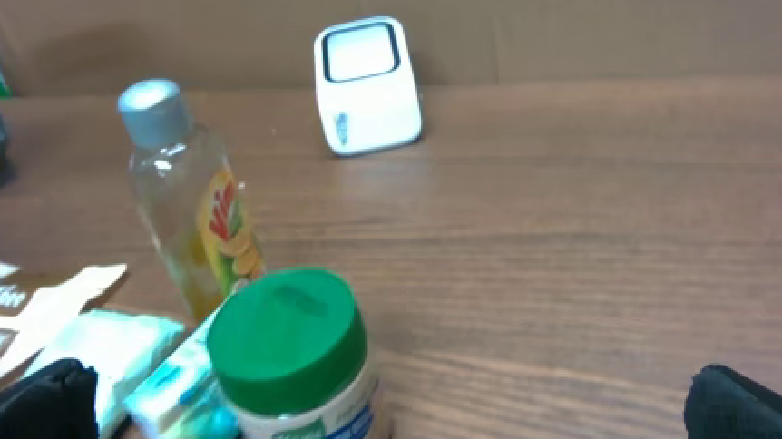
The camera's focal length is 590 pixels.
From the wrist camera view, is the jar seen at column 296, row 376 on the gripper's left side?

Yes

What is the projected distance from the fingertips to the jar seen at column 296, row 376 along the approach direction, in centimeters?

10.2 cm

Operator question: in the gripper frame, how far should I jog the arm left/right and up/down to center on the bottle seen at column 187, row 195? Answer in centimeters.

Left: 11.3 cm, down: 6.2 cm

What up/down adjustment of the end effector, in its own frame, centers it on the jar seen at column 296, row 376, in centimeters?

Down: 9.3 cm

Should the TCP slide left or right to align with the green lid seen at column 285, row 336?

Left

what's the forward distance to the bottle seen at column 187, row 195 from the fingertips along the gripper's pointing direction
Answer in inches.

7.8 in

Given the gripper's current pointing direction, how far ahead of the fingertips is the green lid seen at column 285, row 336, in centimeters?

12.1 cm

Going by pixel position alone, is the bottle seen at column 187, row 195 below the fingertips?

No

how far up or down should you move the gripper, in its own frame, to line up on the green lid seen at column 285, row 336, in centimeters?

Down: 8.9 cm

